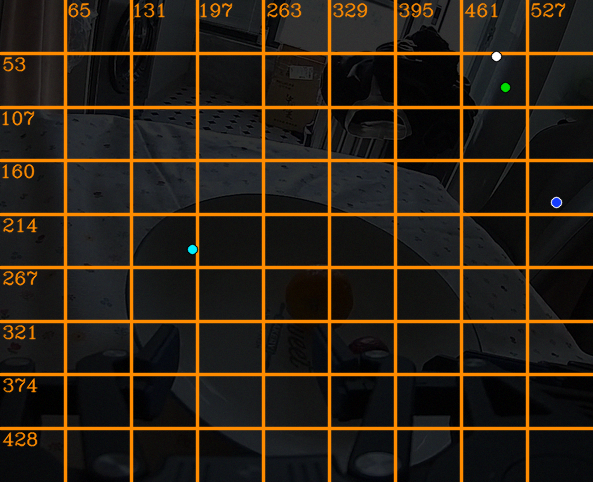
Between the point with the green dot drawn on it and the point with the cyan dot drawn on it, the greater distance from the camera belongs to the point with the green dot drawn on it.
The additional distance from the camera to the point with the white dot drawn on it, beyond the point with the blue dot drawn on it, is 306 millimetres.
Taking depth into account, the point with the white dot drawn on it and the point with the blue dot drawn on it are 607 millimetres apart.
